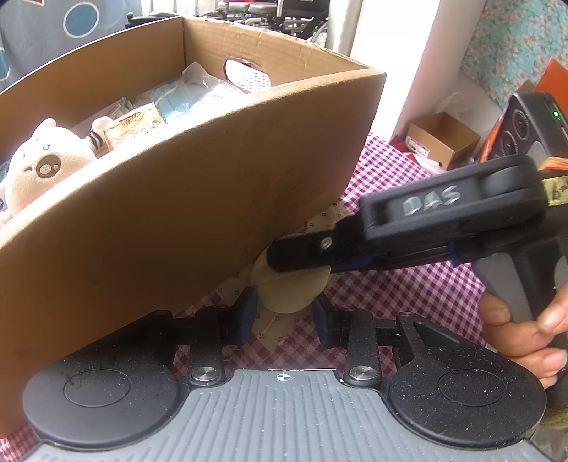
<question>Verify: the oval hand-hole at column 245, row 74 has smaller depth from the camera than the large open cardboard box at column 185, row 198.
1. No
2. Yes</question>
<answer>1</answer>
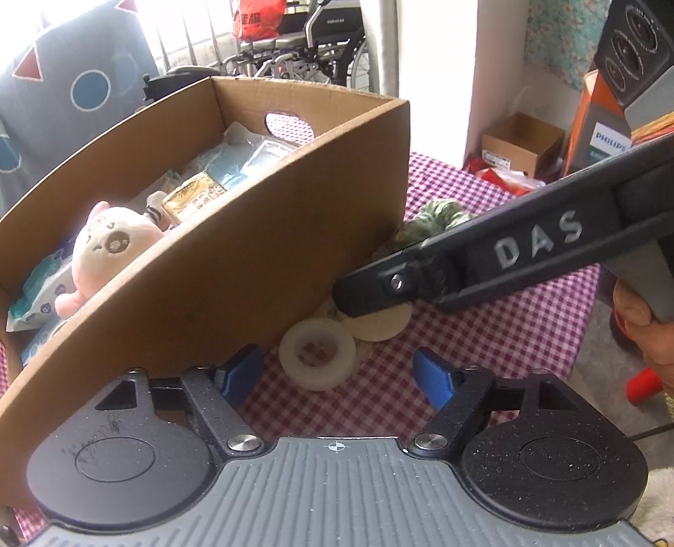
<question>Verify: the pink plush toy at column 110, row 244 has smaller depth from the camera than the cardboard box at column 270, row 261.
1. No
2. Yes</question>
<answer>1</answer>
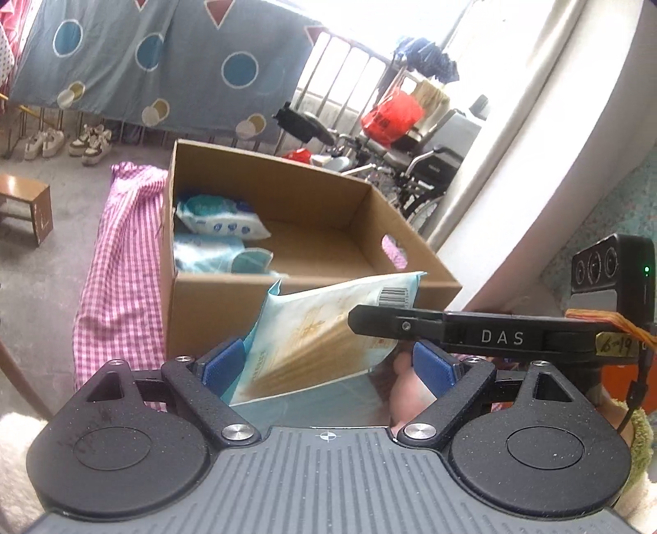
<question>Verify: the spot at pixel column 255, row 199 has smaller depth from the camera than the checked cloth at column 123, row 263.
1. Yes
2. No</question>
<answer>2</answer>
